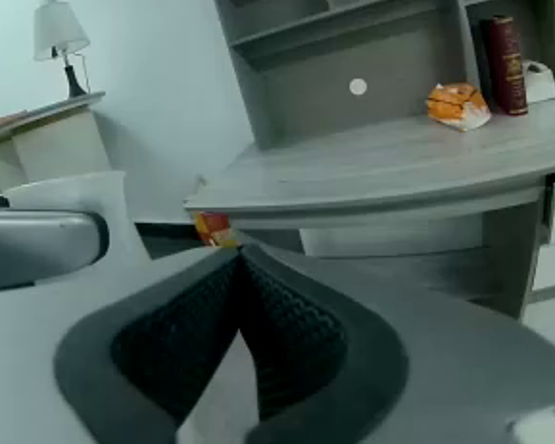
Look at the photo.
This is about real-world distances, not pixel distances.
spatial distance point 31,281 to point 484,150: 65.0 cm
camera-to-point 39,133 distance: 71.0 cm
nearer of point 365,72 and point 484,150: point 484,150
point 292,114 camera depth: 90.1 cm
